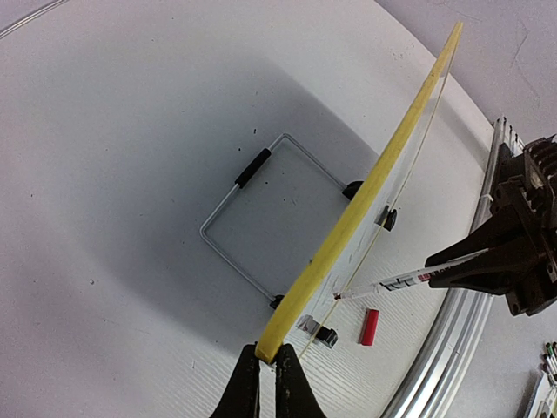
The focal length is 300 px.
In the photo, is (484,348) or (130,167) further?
(484,348)

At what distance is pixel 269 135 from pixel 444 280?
241 millimetres

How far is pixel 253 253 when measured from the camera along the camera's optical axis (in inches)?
11.29

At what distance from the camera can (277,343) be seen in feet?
0.24

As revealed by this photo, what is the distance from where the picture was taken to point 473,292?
1.182 feet

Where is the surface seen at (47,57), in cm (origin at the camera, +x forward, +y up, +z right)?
(27.5, 19.0, -28.9)

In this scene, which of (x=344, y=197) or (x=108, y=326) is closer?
(x=108, y=326)

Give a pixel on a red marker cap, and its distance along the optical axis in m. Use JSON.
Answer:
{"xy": [370, 326], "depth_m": 0.293}

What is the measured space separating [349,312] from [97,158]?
30.9 cm

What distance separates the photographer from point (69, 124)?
26.3 cm

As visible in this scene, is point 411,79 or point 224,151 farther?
point 411,79

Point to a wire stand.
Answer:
(261,213)

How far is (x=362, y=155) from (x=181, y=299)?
0.28m

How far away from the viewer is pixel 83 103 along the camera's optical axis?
0.28m

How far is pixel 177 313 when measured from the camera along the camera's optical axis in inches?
9.66

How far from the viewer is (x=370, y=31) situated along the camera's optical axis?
0.50 metres

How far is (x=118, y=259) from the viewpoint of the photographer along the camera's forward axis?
0.24 meters

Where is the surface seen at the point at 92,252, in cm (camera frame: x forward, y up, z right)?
(23.5, -4.5, -16.3)

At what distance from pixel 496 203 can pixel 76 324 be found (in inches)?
14.64
